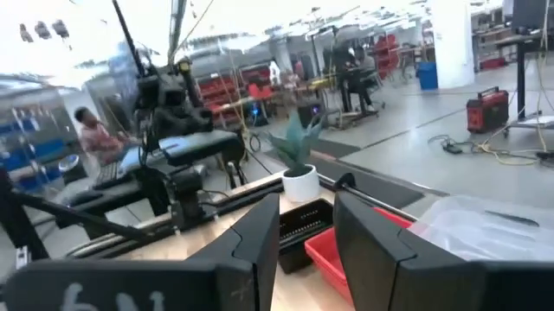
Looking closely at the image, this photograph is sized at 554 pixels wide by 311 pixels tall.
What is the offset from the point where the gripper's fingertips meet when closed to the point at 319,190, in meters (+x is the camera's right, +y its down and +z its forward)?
(0.107, 0.078, 0.698)

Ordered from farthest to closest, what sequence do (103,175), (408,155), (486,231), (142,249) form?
(408,155)
(103,175)
(142,249)
(486,231)

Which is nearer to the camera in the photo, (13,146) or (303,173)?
(303,173)

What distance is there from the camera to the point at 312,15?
373.5 cm

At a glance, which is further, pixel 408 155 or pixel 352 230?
pixel 408 155

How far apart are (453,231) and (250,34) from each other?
3.806 m

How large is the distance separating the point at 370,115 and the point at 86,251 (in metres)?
3.363

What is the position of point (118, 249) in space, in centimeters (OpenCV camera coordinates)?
(-43.2, 24.8, 74.4)

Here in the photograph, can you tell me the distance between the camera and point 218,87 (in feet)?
11.862

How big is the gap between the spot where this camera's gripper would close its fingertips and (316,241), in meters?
0.396

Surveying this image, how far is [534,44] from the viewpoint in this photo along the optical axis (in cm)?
190.8

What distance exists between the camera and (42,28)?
121.12 inches

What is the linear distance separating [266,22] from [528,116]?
9.895 ft

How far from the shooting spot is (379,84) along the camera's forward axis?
3.662 metres

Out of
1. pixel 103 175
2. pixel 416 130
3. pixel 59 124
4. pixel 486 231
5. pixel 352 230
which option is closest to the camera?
pixel 352 230

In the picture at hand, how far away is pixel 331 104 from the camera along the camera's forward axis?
3.712 metres

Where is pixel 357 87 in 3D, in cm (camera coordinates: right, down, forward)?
(98.6, -86.8, 349.2)

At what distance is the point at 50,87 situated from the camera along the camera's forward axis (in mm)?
3210

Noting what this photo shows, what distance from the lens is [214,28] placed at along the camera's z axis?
3609 millimetres

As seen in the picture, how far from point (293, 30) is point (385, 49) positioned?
1.298 m

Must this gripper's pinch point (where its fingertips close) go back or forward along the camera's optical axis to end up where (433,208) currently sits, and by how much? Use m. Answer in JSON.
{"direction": "forward", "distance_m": 0.288}

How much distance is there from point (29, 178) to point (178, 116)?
146.82 inches

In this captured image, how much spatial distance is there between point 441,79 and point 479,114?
1430 mm

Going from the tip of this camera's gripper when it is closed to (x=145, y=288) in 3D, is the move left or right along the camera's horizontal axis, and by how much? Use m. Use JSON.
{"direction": "left", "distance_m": 0.027}

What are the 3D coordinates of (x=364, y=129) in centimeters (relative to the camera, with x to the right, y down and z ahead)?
(99.3, -32.2, 323.6)

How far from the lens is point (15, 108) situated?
123.78 inches

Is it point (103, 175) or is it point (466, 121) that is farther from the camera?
point (466, 121)
